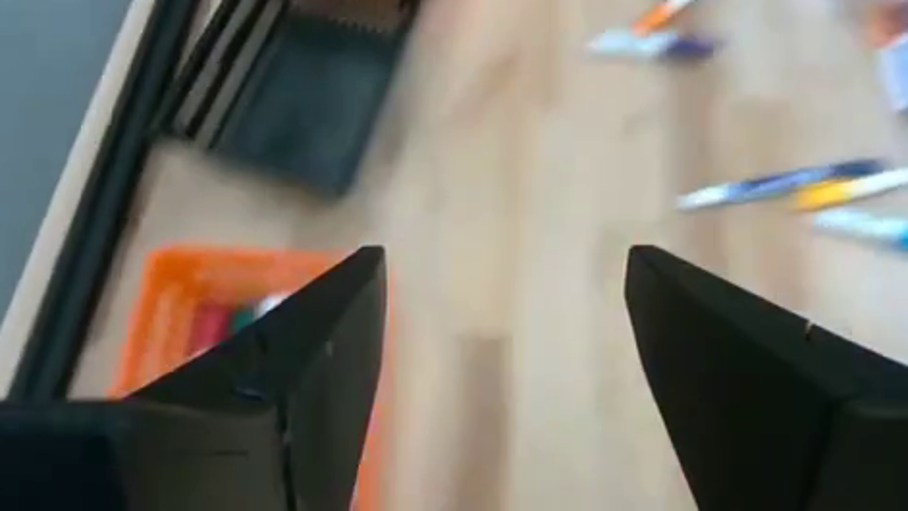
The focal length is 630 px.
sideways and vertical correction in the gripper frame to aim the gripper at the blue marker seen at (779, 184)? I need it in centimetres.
right 19.3 centimetres and down 8.7 centimetres
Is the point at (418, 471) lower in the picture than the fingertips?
yes
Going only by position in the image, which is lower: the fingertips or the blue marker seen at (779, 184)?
the fingertips
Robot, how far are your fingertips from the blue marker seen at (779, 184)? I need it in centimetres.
34.3 centimetres
